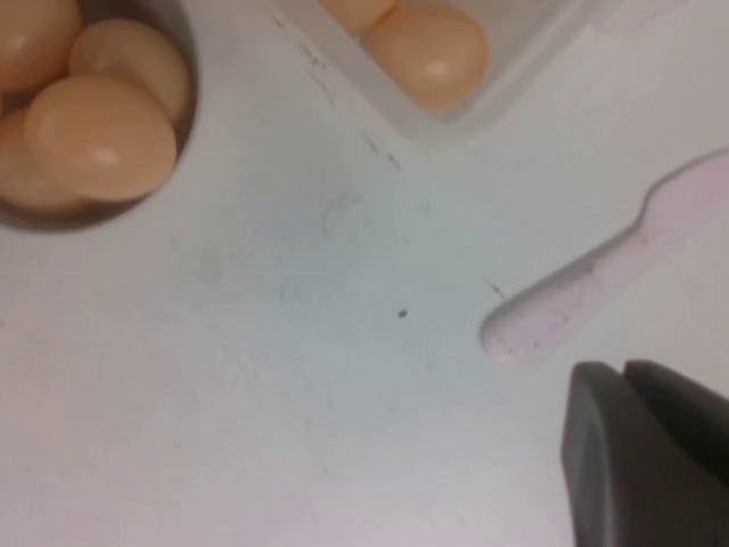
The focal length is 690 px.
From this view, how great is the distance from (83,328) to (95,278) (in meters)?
0.024

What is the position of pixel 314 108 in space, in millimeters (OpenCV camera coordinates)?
(-19, -82, 326)

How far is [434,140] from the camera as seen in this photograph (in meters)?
0.330

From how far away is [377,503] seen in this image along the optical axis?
0.331 metres

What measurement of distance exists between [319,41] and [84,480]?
231 mm

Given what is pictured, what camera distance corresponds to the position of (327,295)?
0.328 m

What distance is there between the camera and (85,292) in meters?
0.322

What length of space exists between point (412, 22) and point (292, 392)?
17.5 centimetres

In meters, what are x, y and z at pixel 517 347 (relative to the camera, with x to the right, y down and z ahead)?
(0.078, 0.032, 0.333)

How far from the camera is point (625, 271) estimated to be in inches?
13.22

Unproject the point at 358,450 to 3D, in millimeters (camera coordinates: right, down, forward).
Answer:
(1, 81, 330)

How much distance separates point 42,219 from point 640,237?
0.271 m

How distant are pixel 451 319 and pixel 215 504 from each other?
14.2cm

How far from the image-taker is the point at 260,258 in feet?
1.071

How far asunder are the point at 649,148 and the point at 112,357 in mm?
275

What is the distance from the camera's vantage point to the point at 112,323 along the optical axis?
323mm

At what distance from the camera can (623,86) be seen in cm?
33.5

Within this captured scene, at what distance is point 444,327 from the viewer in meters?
0.332
